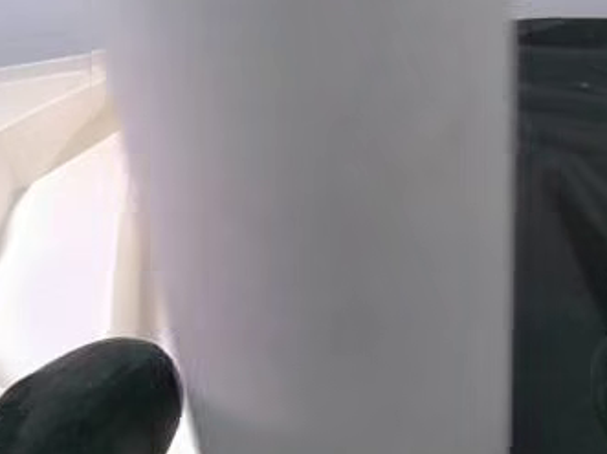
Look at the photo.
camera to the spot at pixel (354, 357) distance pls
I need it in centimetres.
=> 7.2 centimetres
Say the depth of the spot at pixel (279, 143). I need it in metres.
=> 0.066 metres
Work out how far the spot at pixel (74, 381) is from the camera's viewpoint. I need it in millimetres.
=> 81 millimetres
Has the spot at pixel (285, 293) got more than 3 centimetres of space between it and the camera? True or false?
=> true
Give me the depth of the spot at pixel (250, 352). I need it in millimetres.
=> 76 millimetres
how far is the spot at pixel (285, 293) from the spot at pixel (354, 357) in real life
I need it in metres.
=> 0.009 metres
